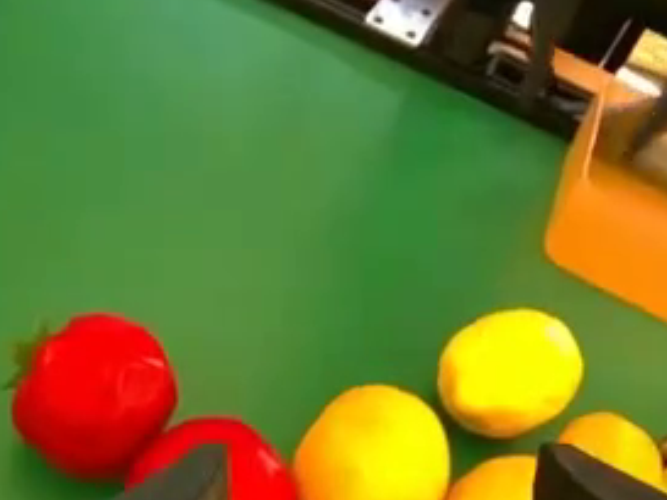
Query: Work out how far the small yellow lemon seen at (609, 437) is from the camera's viewpoint.
A: 62 inches B: 7 inches C: 15 inches D: 31 inches
Result: C
Query: Planning a pinch grasp: is the red strawberry seen at (94, 401) narrower than the 1.5 inches finger gap?
A: Yes B: No
Result: B
Query: For the red strawberry seen at (94, 401) and the fruit seen at (511, 364), whose distance to the camera is larger?
A: the red strawberry B: the fruit
Result: B
